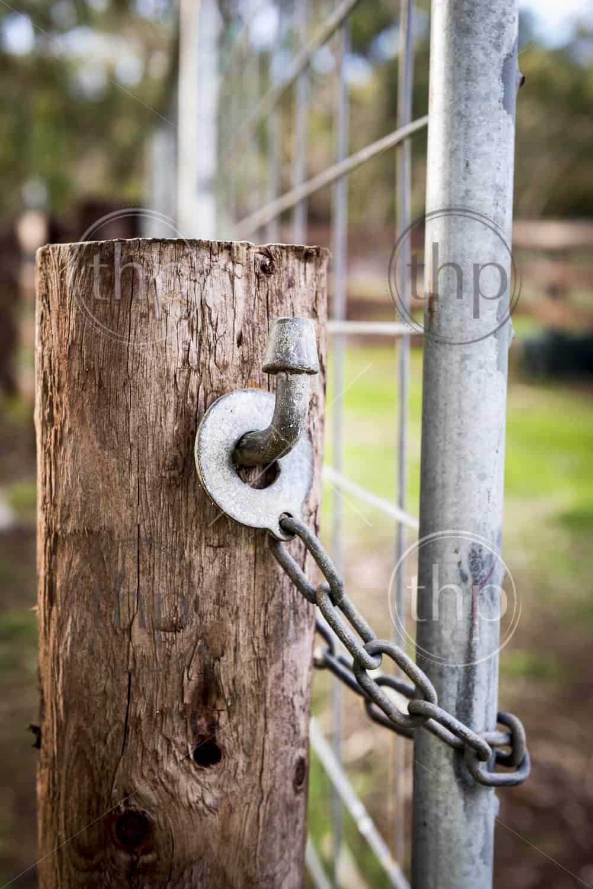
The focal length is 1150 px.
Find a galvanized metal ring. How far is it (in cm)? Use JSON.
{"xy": [226, 473], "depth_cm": 53.6}
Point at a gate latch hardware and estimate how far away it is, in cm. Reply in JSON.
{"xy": [259, 443], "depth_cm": 52.8}
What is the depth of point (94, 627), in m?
0.56
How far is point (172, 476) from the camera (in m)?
0.54
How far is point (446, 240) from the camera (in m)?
0.57
